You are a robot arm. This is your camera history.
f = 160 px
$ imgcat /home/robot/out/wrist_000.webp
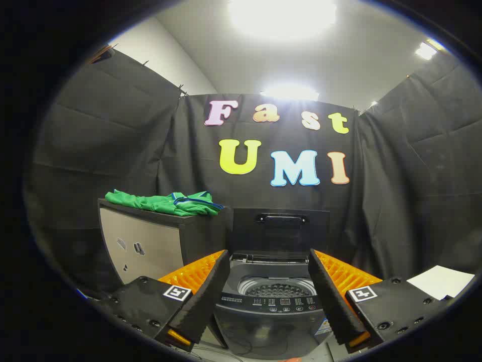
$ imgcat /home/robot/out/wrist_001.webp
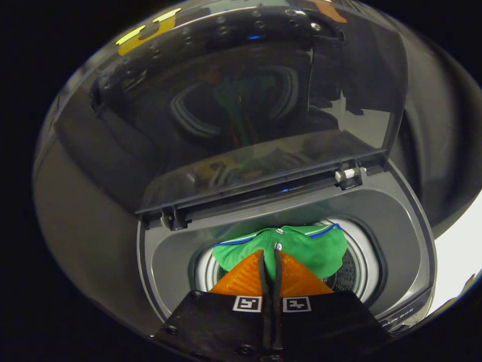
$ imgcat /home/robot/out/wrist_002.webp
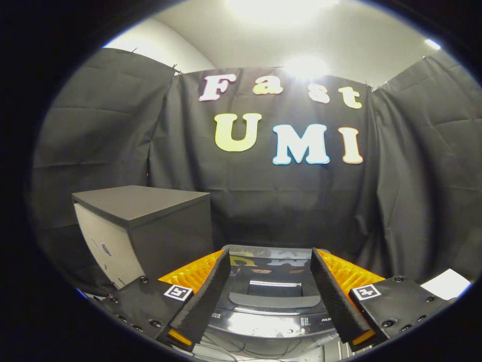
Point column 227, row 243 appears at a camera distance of 101 cm.
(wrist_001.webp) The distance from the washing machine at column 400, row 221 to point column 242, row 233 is 22 cm.
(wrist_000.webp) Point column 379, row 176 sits 85 cm from the camera.
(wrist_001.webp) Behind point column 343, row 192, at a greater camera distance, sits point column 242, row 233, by 4 cm.
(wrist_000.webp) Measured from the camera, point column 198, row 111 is 129 cm away.
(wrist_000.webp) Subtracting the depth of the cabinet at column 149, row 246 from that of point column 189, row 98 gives 98 cm.
